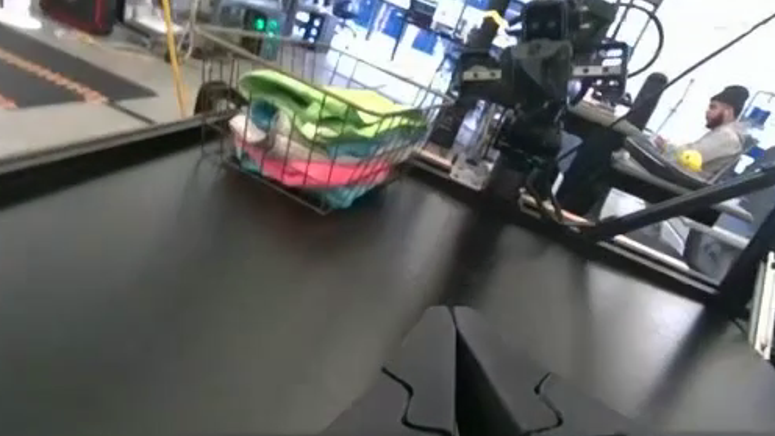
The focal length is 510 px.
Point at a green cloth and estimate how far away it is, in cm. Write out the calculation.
Position in the image: (341, 114)
Edge pixels: (246, 96), (404, 128)
Apparent span = sqrt((404 - 246)^2 + (128 - 96)^2) = 161 px
Physical span ≈ 16.6 cm
Distance = focal length * physical span / apparent span = 510 * 16.6 / 161 = 52.6 cm
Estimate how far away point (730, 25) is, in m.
3.388
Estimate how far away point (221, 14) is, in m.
3.537
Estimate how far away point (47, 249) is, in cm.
30.8
